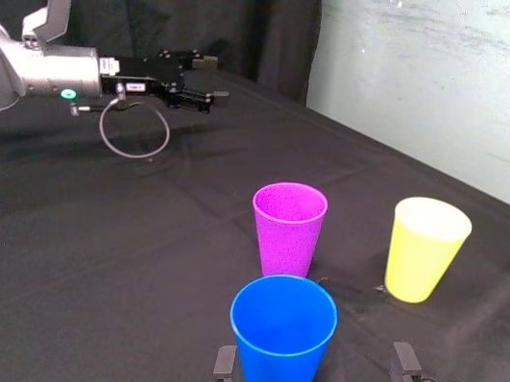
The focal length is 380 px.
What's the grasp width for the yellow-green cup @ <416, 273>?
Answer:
5.4 centimeters, roughly.
